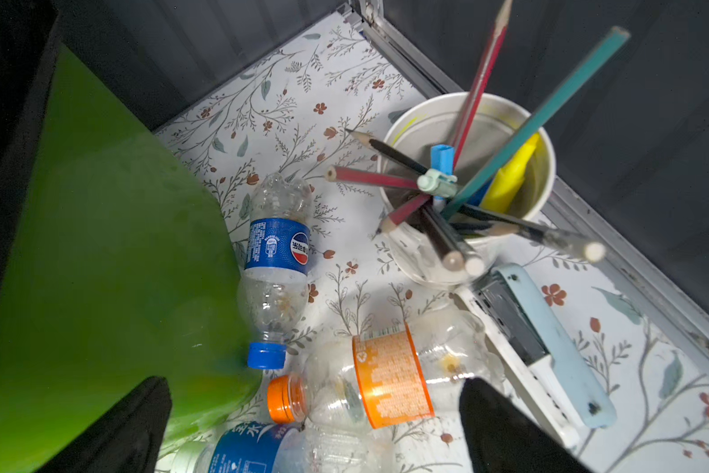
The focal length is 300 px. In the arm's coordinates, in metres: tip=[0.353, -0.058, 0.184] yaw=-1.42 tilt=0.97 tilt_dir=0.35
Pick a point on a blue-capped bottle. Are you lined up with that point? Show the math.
Blue-capped bottle: at (272, 289)
Going straight down, the gripper lands at: (363, 389)
Error right in the picture ≈ -0.069 m
Error up in the picture ≈ 0.069 m
Picture right, in the arm's axes = (cos(yaw), sin(yaw)) = (cos(-1.42), sin(-1.42)) = (0.150, -0.989)
Picture up, in the arm's axes = (-sin(yaw), cos(yaw)) = (0.989, 0.150)
Move = error right · picture right + error up · picture up = -0.069 · (0.150, -0.989) + 0.069 · (0.989, 0.150) = (0.058, 0.079) m
New position = tip + move = (0.353, -0.058) + (0.058, 0.079) = (0.411, 0.021) m
Distance to move = √(0.058² + 0.079²) = 0.098 m
Lined up (within 0.02 m)? 0.098 ≥ 0.02, so no
